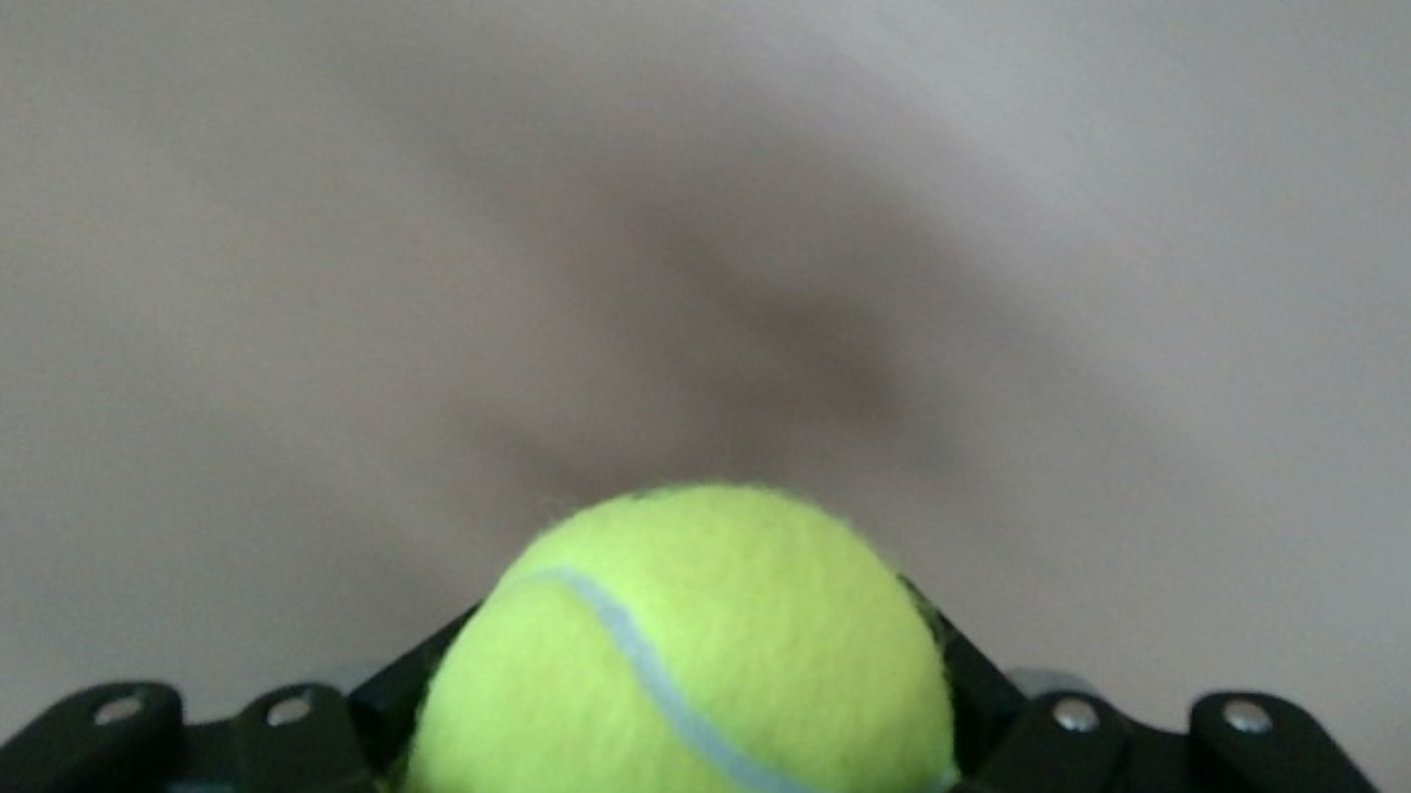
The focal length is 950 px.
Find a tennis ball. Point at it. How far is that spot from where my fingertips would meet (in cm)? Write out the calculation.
Where the fingertips would meet: pixel (722, 601), depth: about 16.4 cm
Tennis ball: pixel (699, 662), depth: about 10.5 cm
Ahead = object depth - fingertip depth = 10.5 - 16.4 = -5.9 cm
Right of the fingertips: about 0.1 cm
Down from the fingertips: about -1.5 cm
Total distance = sqrt(ahead^2 + right^2 + down^2) = sqrt((-5.9)^2 + 0.1^2 + (-1.5)^2) = 6.1 cm
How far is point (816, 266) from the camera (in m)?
0.250
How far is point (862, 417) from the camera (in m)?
0.257
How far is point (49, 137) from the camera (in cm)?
25.5
